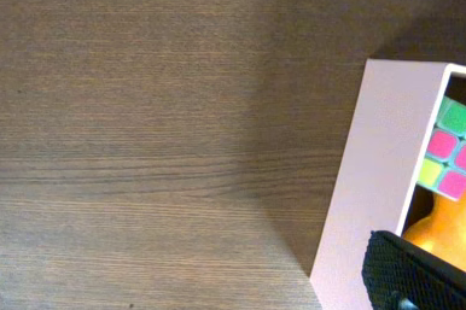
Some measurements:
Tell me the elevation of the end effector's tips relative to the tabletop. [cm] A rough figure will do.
22 centimetres
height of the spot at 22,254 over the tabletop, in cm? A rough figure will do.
0 centimetres
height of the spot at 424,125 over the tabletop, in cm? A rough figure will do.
10 centimetres
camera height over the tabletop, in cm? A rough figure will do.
31 centimetres
